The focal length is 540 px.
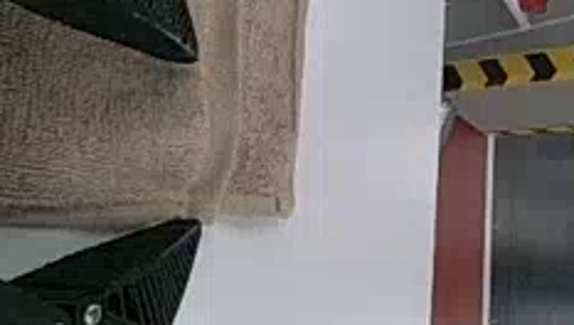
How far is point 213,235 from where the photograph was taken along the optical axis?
0.229 metres

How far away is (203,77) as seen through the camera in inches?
8.66

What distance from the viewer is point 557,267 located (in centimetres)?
400.7

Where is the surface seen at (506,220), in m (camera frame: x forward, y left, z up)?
(3.080, -1.322, -0.355)

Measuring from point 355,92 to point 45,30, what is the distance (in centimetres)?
17.3

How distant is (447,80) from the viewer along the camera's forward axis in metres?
2.130

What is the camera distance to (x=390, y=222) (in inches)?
13.03

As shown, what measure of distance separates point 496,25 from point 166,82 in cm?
204.6

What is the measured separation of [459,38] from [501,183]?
4.154 feet

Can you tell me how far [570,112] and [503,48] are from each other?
0.547 meters

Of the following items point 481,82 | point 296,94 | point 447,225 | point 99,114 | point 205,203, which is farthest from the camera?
point 447,225

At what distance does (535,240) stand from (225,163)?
380.6cm

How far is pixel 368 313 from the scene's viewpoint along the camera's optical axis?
308 millimetres

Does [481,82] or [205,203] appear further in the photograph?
[481,82]

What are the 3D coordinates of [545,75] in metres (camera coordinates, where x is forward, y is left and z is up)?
(1.874, -0.973, 0.331)

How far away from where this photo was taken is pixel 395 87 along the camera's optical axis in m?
0.341

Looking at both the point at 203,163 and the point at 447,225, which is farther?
the point at 447,225

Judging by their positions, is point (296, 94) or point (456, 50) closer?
point (296, 94)

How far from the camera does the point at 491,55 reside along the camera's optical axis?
1.989 meters

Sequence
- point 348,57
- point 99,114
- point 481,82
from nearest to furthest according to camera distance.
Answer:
point 99,114 < point 348,57 < point 481,82

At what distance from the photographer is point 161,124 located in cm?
20.2

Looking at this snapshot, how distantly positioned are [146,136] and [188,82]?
0.093 feet

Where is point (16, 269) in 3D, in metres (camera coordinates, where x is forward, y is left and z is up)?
(0.176, 0.078, -0.031)
